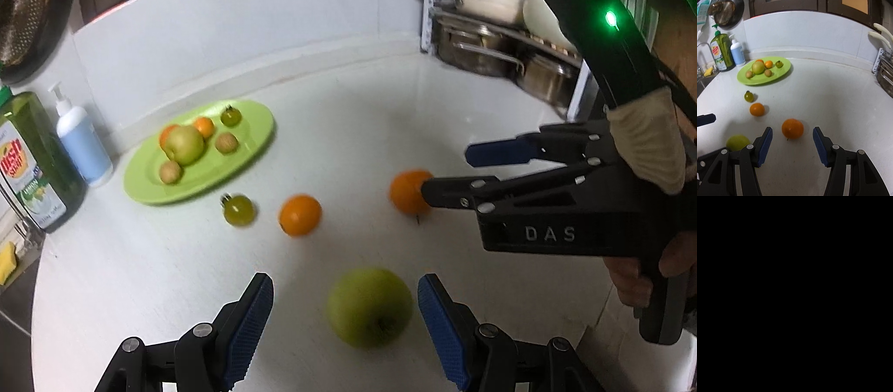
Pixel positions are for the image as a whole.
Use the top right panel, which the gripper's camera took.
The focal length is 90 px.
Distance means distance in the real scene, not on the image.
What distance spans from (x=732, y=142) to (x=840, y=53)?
514 millimetres

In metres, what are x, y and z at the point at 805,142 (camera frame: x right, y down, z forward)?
(0.021, 0.085, 0.165)

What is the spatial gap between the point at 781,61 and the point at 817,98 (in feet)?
0.781

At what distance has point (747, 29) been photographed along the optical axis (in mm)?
339

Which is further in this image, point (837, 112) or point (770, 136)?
point (837, 112)

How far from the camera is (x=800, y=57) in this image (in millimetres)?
428

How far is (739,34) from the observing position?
0.352m

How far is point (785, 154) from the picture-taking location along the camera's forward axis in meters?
0.148

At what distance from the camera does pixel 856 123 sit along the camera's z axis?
0.615 feet

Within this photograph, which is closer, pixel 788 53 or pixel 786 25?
pixel 786 25

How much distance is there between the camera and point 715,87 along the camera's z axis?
0.303 meters

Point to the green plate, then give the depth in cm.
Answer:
(776,77), 28.2 cm

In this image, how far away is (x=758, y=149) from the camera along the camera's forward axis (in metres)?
0.072

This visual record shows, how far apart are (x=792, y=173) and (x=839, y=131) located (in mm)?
129

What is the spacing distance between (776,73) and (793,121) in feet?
0.702

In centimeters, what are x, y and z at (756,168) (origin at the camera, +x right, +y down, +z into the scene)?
(-6.9, 12.9, 12.3)

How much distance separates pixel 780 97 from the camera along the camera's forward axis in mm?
249

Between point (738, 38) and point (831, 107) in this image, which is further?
point (738, 38)
